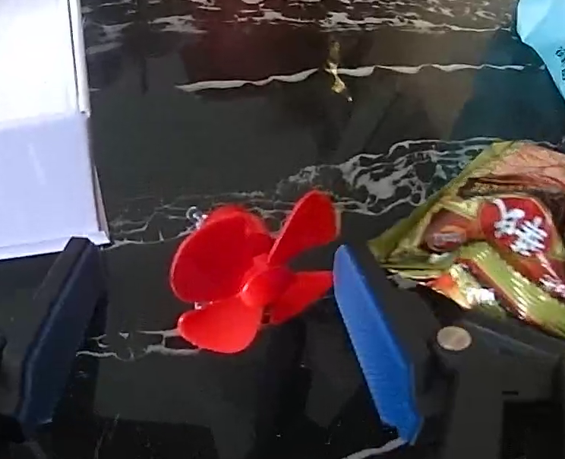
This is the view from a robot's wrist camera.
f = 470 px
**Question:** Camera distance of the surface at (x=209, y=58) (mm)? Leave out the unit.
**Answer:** 190

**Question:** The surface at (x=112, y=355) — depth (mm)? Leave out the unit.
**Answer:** 126

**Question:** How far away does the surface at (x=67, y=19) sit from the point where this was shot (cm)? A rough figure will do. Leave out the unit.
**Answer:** 11

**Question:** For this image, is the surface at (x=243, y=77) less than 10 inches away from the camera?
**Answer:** yes

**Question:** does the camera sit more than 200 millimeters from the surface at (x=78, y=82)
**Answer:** no

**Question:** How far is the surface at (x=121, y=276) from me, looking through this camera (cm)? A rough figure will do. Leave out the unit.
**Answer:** 14

